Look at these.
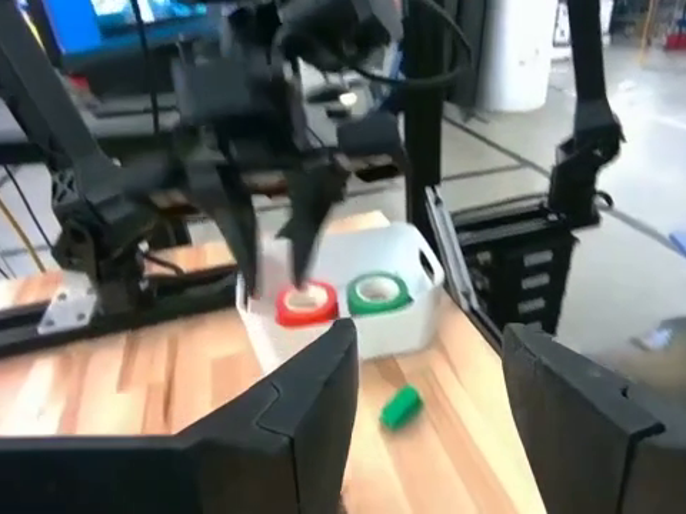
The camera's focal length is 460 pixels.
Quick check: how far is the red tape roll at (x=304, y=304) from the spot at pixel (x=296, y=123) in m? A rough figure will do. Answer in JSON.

{"result_m": 0.21}

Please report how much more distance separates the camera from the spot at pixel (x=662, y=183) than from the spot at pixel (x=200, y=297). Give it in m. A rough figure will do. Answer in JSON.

{"result_m": 2.16}

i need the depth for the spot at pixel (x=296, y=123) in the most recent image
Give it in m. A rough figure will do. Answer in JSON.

{"result_m": 0.31}

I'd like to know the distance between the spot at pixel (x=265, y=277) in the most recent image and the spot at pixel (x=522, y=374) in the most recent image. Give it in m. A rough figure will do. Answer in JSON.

{"result_m": 0.46}

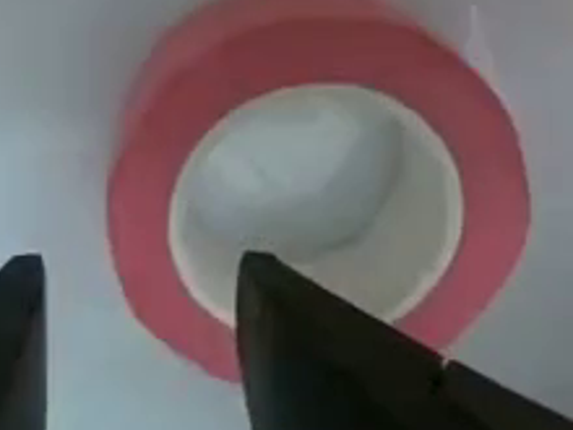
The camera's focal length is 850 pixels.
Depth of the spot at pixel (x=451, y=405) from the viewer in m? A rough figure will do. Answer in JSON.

{"result_m": 0.08}

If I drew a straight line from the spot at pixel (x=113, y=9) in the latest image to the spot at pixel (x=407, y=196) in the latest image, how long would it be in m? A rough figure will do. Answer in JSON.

{"result_m": 0.06}

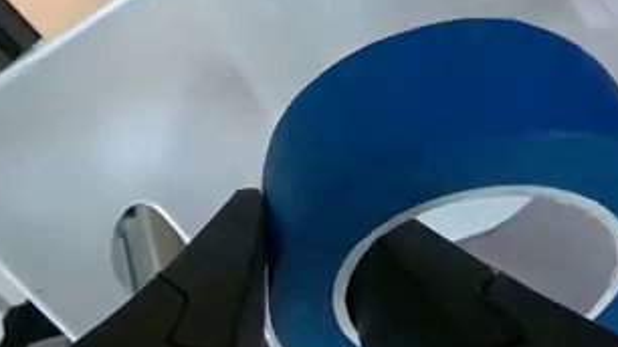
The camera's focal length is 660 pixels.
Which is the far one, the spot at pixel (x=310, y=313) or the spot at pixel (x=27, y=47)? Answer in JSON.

{"result": "spot at pixel (x=27, y=47)"}

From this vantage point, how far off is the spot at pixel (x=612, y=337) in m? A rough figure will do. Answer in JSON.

{"result_m": 0.07}

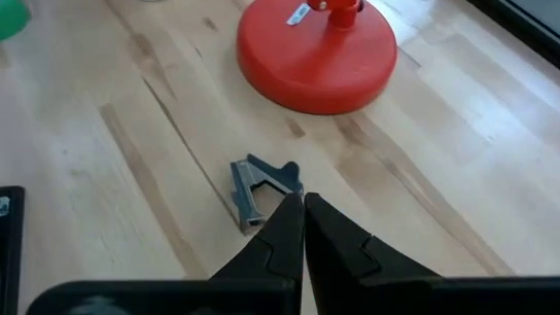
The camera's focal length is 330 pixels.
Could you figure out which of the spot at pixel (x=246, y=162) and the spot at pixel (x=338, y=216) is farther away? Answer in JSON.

{"result": "spot at pixel (x=246, y=162)"}

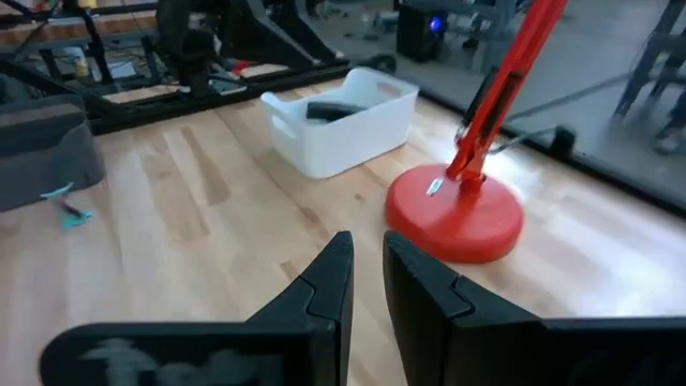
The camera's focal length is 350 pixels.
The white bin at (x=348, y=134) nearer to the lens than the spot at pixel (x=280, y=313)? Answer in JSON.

{"result": false}

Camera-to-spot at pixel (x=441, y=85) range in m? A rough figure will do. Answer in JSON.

{"result_m": 3.05}

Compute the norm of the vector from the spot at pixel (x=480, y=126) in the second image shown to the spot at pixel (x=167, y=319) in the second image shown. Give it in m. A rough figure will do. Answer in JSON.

{"result_m": 0.05}

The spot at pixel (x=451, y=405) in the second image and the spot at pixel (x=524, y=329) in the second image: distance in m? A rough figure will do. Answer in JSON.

{"result_m": 0.11}

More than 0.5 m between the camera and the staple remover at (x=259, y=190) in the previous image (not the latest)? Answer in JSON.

{"result": false}

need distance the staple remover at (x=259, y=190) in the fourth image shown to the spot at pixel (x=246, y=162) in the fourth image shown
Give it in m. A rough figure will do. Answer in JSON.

{"result_m": 0.02}

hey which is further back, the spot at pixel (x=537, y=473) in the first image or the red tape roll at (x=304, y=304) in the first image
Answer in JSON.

{"result": "red tape roll at (x=304, y=304) in the first image"}

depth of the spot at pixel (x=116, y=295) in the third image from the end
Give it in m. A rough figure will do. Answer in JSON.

{"result_m": 0.13}

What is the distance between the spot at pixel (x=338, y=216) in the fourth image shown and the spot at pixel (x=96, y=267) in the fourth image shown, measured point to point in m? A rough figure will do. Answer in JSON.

{"result_m": 0.19}

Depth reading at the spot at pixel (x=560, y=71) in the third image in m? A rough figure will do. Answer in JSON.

{"result_m": 0.09}

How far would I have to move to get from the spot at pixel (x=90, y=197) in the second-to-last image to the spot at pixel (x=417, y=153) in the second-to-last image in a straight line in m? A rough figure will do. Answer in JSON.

{"result_m": 0.25}

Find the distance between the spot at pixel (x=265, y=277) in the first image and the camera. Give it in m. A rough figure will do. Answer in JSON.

{"result_m": 0.53}

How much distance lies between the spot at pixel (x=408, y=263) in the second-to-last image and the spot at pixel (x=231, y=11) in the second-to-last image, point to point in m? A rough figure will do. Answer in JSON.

{"result_m": 0.33}

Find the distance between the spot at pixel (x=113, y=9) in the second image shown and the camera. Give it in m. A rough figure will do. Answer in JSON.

{"result_m": 0.14}

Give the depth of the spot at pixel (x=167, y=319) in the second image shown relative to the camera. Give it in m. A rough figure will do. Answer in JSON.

{"result_m": 0.13}

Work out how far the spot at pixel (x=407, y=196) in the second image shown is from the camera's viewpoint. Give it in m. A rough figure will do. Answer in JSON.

{"result_m": 0.15}

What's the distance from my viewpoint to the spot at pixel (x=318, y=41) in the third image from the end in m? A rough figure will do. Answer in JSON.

{"result_m": 0.16}

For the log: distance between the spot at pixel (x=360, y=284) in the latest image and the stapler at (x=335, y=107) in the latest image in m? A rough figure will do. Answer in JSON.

{"result_m": 0.29}

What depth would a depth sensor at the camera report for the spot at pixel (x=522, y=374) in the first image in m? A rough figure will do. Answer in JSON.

{"result_m": 0.09}

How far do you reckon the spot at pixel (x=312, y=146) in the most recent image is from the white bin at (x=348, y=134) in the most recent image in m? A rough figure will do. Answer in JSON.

{"result_m": 0.05}

